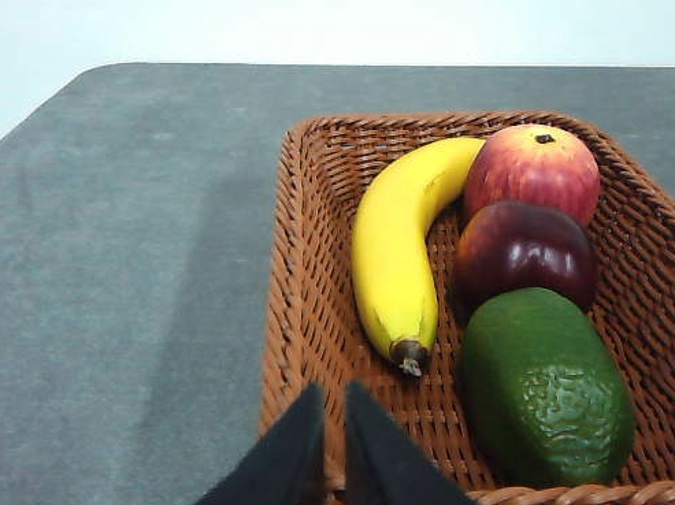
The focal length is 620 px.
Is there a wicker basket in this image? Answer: Yep.
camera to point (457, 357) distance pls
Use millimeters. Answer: It's roughly 291 millimeters from the lens.
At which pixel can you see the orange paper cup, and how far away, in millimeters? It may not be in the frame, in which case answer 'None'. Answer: None
